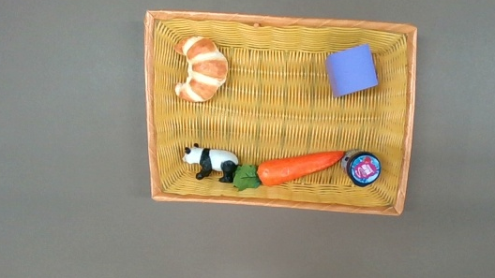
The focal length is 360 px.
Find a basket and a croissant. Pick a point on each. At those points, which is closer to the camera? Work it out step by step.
Basket: at (275, 109), depth ≈ 60.1 cm
Croissant: at (208, 66), depth ≈ 54.4 cm
Depths: 54.4 < 60.1
Answer: croissant
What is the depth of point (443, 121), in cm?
60.2
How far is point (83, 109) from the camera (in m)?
0.612
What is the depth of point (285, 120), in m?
0.603
